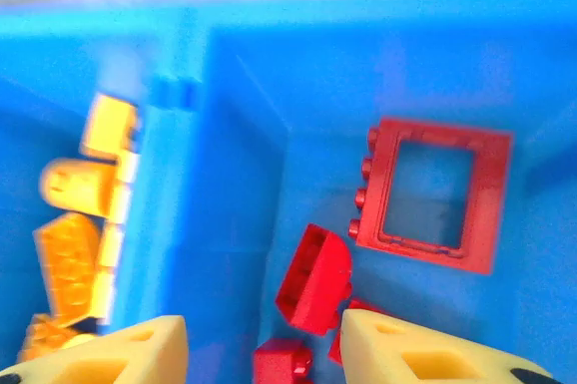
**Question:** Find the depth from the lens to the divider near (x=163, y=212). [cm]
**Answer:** ~12.7cm

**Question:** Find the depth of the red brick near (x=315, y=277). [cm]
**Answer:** ~18.1cm

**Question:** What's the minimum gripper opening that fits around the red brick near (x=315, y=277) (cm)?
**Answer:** ~3.4cm

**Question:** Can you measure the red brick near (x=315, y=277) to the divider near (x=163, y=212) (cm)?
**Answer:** ~8.6cm

